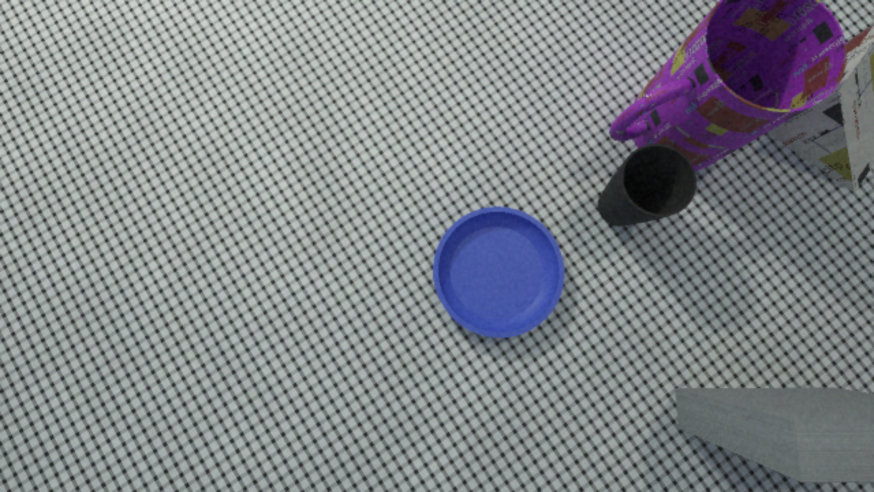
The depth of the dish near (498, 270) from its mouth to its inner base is 1.2cm.
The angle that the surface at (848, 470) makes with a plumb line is 90°.
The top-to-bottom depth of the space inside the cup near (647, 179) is 6.5cm.
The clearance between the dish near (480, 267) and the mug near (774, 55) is 7.8cm.
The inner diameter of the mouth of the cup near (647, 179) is 4.5cm.
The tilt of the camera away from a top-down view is 9°.
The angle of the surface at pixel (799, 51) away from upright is 0°.
